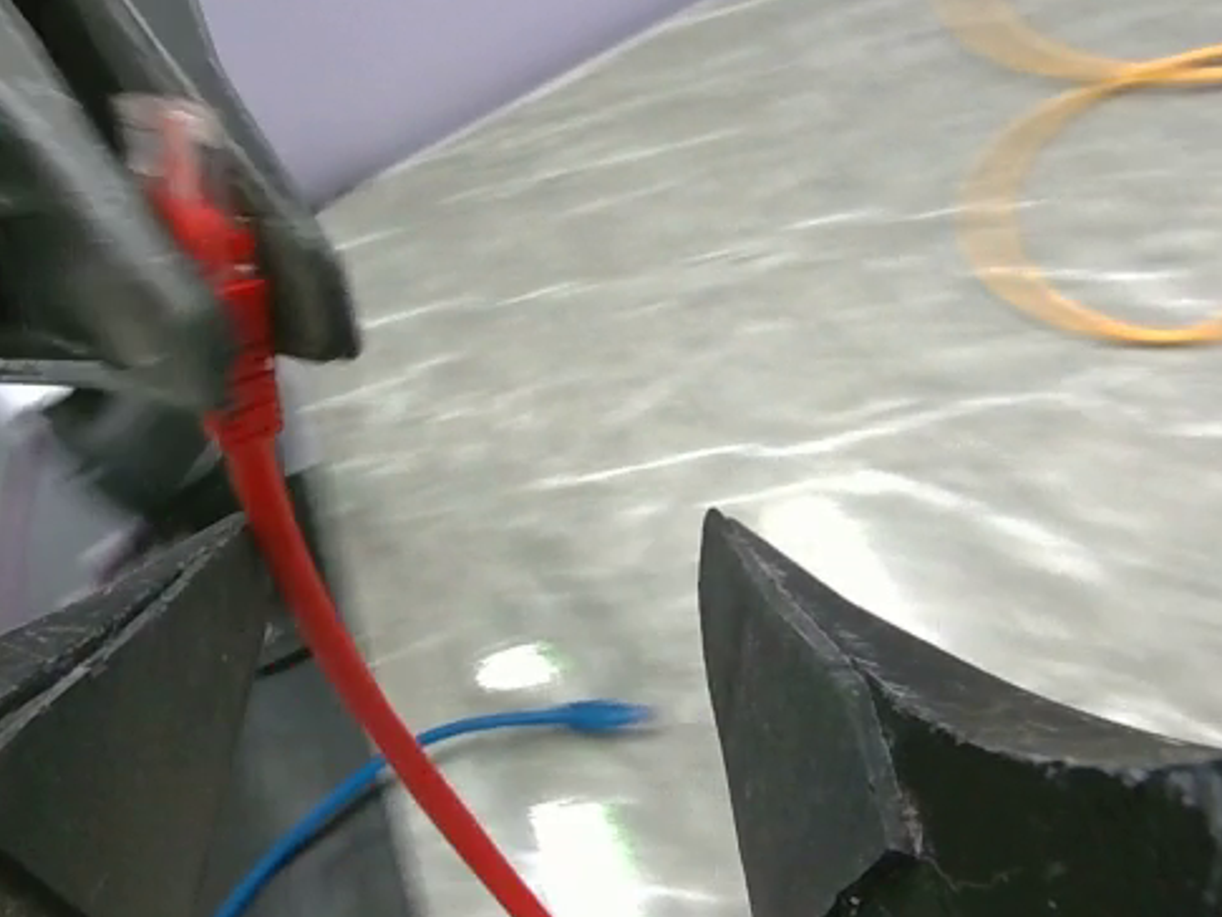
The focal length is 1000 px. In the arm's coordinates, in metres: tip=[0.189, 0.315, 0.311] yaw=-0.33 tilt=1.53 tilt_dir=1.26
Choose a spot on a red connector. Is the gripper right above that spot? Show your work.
Red connector: at (220, 243)
Spot straight below the gripper: (479, 538)
Gap right in the picture ≈ -0.008 m
Gap up in the picture ≈ 0.008 m
Picture right, in the arm's axes = (cos(yaw), sin(yaw)) = (cos(-0.33), sin(-0.33)) = (0.946, -0.324)
Picture up, in the arm's axes = (-sin(yaw), cos(yaw)) = (0.324, 0.946)
Move = gap right * picture right + gap up * picture up = -0.008 * (0.946, -0.324) + 0.008 * (0.324, 0.946) = (-0.005, 0.010) m
Goal = tip + move = (0.189, 0.315) + (-0.005, 0.010) = (0.184, 0.325) m
Distance to move = sqrt((-0.005)^2 + 0.010^2) = 0.011 m
Lined up (within 0.02 m)? 0.011 < 0.02, so yes
